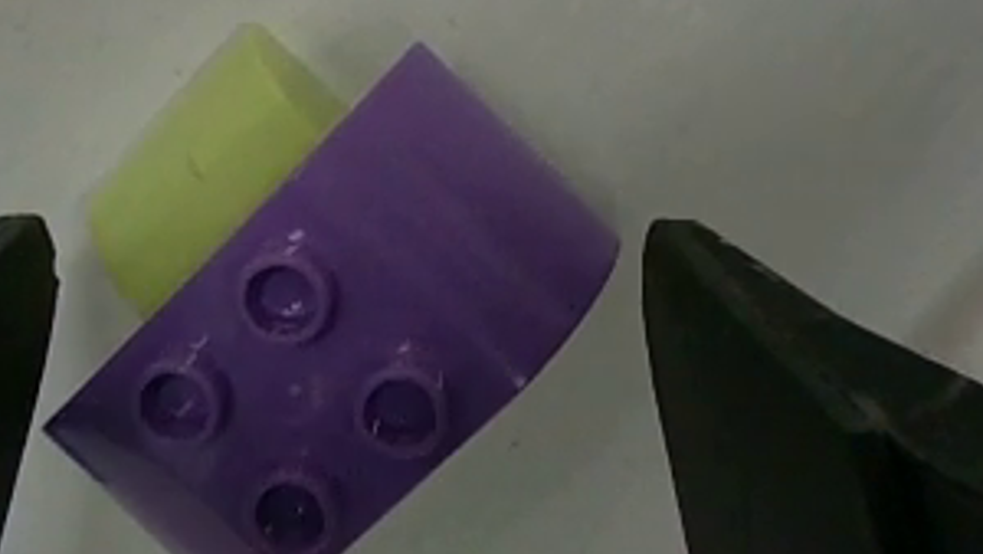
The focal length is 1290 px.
**What's the distance from my viewpoint to the chunky purple block at 417,270? Give it in inches.**
5.0 inches.

**What's the actual width across the chunky purple block at 417,270? Give it in inches.**
1.2 inches.

**How long is the chunky purple block at 417,270 in reality? Give it in inches.**
2.2 inches.

